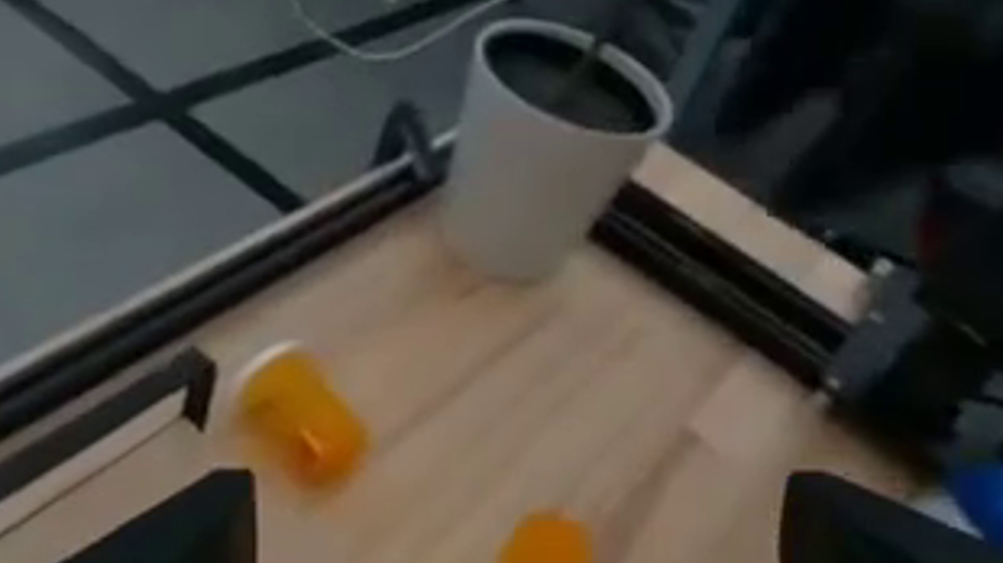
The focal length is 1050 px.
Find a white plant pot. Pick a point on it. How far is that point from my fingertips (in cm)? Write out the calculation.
Where the fingertips would meet: at (534, 526), depth ≈ 11.0 cm
White plant pot: at (541, 169), depth ≈ 65.8 cm
Ahead = object depth − fingertip depth = 65.8 − 11.0 = 54.8 cm
Right of the fingertips ≈ 5.6 cm
Down from the fingertips ≈ -12.8 cm
Straight-line distance = √(ahead² + right² + down²) = √(54.8² + 5.6² + (-12.8)²) = 56.6 cm
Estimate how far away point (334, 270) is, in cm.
68.6
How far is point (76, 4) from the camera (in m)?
2.408
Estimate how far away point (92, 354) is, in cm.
55.5
